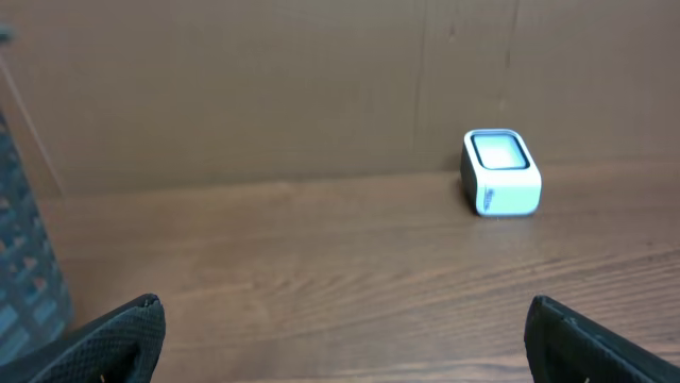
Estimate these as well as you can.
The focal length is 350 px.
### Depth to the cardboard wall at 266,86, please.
I'd estimate 552 mm.

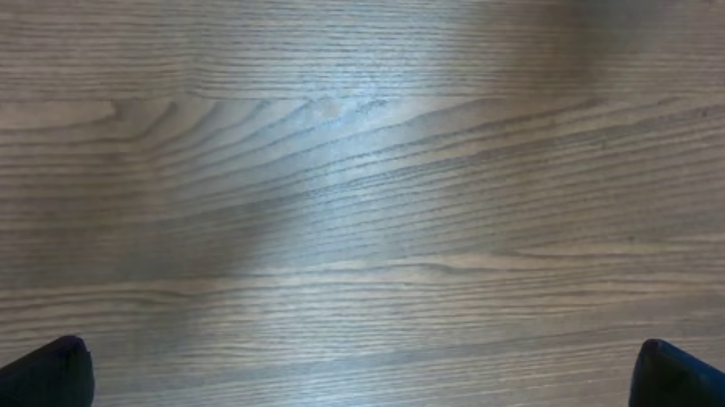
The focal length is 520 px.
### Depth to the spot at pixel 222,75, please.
I'd estimate 349 mm.

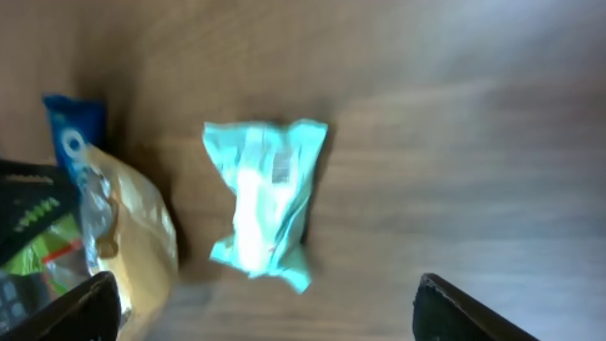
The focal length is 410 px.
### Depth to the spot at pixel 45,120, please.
I'd estimate 469 mm.

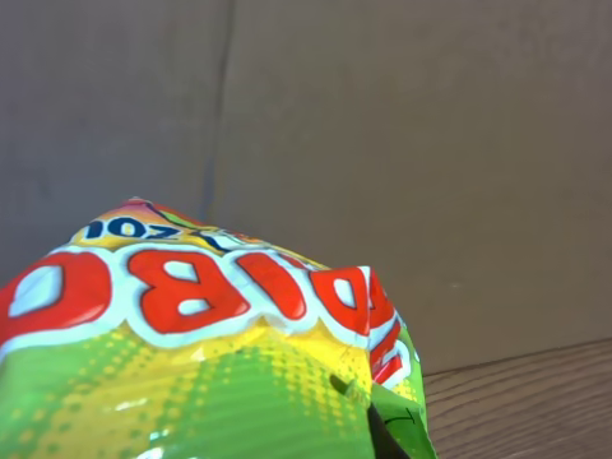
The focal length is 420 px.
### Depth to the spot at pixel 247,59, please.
I'd estimate 168 mm.

